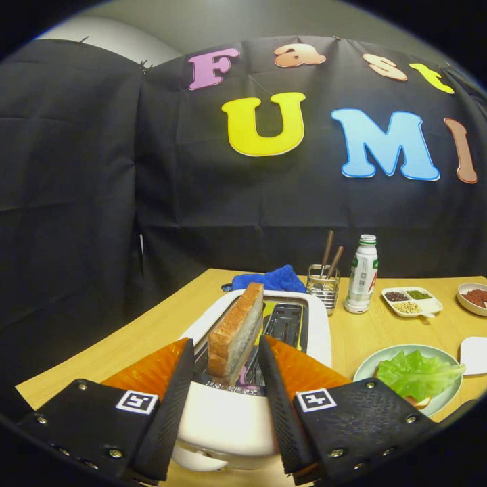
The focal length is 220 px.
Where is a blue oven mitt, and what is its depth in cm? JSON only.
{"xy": [281, 279], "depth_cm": 53.7}
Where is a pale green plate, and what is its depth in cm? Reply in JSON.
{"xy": [386, 354], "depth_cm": 26.3}
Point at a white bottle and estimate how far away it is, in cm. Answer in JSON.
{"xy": [365, 262], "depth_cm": 41.9}
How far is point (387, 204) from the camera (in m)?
0.566
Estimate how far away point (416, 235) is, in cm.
54.6
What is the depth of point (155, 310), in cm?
54.5
